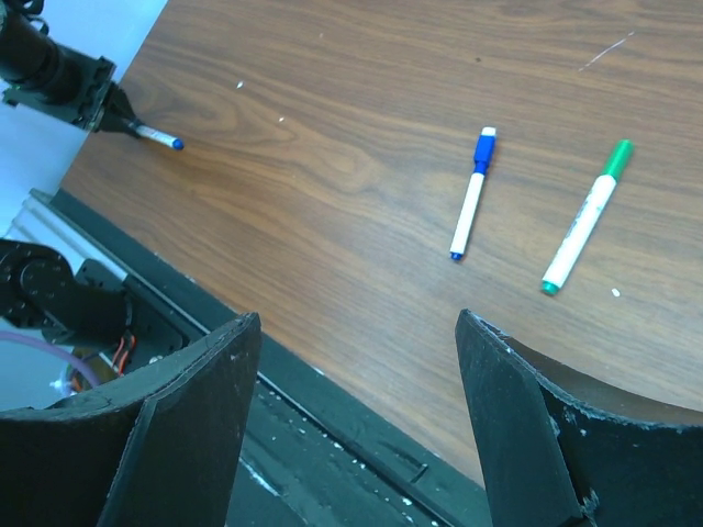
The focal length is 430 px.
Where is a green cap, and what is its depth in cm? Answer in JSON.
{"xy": [621, 154], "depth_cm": 30.3}
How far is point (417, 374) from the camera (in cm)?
33.1
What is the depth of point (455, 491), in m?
0.300
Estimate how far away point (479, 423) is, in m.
0.119
